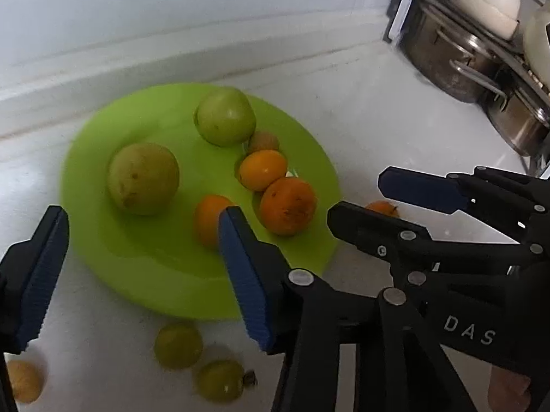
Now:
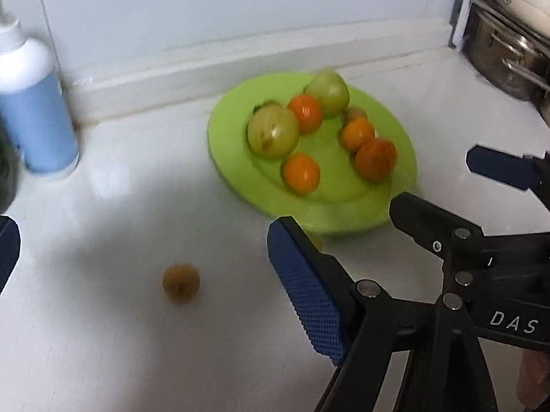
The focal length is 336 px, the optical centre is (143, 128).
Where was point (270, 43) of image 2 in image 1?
[155, 47]
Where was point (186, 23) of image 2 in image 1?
[40, 29]
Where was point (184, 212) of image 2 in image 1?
hidden
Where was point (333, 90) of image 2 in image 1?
[231, 114]
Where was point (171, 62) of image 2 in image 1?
[24, 79]
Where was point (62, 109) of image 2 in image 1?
out of view
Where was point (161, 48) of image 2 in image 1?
[11, 62]
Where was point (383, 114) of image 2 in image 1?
[299, 137]
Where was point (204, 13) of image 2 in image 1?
[63, 15]
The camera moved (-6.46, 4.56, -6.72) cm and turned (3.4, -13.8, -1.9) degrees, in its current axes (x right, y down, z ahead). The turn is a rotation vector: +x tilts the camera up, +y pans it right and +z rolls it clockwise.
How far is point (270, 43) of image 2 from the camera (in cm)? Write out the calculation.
In image 1: (155, 47)
Lens distortion: too large to triangulate
Depth by eye ≈ 37.9 cm
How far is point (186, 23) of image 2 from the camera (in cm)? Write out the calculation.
In image 1: (40, 29)
Lens distortion: too large to triangulate
Depth by eye ≈ 34.7 cm
